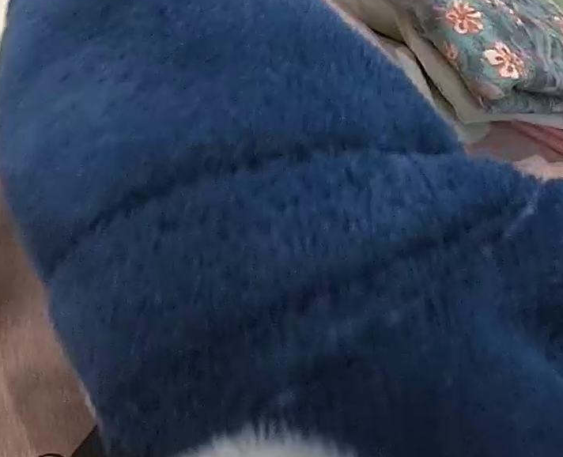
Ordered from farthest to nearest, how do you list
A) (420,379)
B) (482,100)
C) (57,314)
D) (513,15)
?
(513,15), (482,100), (57,314), (420,379)

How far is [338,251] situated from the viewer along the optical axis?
69 mm

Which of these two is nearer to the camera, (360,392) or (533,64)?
(360,392)

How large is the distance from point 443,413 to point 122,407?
0.049 meters

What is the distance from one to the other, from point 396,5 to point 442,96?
0.167 feet

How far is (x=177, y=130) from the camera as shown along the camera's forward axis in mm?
79

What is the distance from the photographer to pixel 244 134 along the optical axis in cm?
7.8

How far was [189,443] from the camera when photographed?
66mm

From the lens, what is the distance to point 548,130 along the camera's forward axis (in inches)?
9.98

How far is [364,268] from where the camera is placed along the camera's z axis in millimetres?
69

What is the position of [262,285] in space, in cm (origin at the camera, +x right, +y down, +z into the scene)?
(-0.3, 0.8, 6.9)

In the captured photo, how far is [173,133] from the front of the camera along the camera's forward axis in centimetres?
7.9

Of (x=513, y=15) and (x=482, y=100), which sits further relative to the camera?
(x=513, y=15)

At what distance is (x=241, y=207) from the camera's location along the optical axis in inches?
2.90

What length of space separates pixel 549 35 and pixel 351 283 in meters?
0.260

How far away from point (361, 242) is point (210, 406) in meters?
0.033

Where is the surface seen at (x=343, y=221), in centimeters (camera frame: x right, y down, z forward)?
(0.9, -0.1, 7.0)

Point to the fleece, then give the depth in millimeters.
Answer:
(287, 217), 72 millimeters
